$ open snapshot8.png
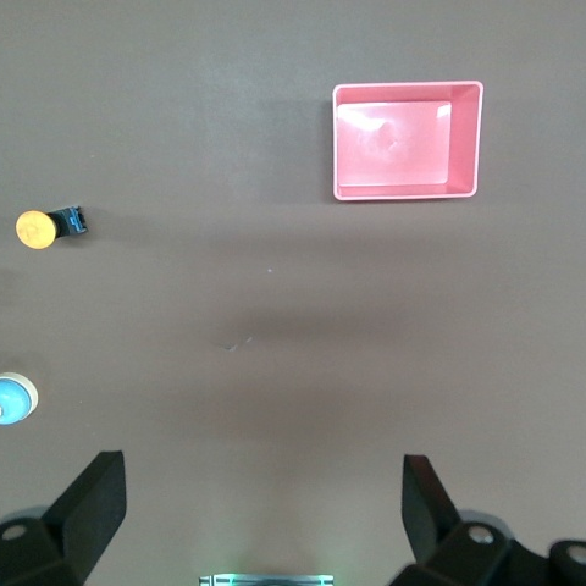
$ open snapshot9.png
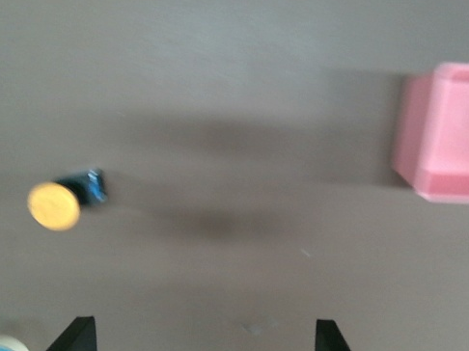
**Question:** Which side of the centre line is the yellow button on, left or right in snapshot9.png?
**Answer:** left

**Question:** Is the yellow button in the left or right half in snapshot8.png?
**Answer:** left

